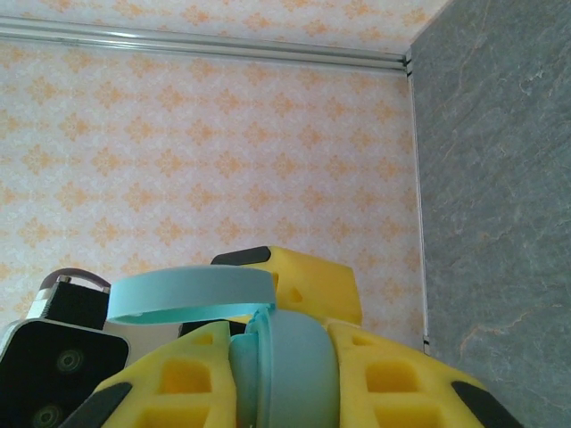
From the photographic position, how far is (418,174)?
75.2cm

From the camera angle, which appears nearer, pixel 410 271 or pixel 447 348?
pixel 447 348

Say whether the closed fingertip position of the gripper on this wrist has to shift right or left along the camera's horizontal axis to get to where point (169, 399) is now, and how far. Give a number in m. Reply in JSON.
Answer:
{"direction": "left", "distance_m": 0.020}

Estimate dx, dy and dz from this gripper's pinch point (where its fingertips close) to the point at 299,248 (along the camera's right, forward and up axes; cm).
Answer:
(2.2, 67.8, -4.7)

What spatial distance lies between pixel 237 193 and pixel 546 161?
542 mm

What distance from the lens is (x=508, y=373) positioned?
0.517 m

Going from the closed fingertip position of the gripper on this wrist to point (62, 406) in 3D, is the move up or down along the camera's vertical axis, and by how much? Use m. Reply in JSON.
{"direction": "down", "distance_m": 0.034}

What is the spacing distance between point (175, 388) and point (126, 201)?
2.351 feet

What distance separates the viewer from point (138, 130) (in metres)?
0.727

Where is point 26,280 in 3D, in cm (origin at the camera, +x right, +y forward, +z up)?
(-50.1, 65.8, -13.2)

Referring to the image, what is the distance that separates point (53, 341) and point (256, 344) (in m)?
0.091

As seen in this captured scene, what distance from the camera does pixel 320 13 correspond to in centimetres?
69.0

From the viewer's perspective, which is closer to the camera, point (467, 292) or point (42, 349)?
point (42, 349)

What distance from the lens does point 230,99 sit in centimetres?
77.3

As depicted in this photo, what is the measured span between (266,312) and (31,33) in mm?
878

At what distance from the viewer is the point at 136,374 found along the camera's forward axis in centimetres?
6.6

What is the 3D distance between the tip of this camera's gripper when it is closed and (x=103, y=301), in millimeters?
97

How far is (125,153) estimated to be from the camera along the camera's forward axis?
71.7 cm

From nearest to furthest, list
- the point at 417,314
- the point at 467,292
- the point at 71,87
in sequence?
the point at 467,292 → the point at 71,87 → the point at 417,314

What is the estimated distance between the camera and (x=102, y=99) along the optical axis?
0.718 metres

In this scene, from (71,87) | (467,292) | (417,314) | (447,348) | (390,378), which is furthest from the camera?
(417,314)

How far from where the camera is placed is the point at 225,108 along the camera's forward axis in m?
0.769

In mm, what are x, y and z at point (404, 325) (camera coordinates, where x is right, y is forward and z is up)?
(267, 804, -264)

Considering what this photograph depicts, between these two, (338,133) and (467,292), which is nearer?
(467,292)

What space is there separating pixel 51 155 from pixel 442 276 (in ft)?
2.648

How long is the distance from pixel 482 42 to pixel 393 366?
0.654m

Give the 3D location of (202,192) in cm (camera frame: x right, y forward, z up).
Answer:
(-18.5, 74.1, 4.0)
